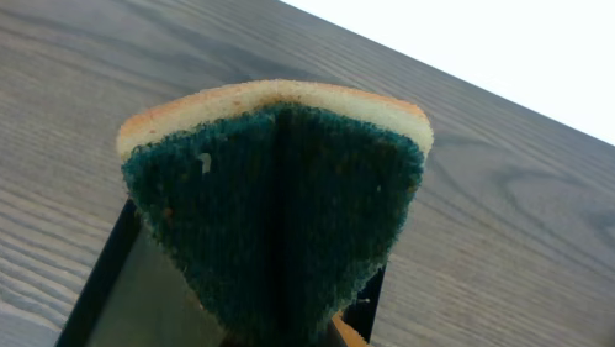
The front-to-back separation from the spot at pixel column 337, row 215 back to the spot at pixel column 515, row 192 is 0.339 metres.
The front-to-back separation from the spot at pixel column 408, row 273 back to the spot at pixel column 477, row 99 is 0.092 metres.
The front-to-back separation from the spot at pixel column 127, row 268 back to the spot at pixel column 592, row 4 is 0.054 metres.
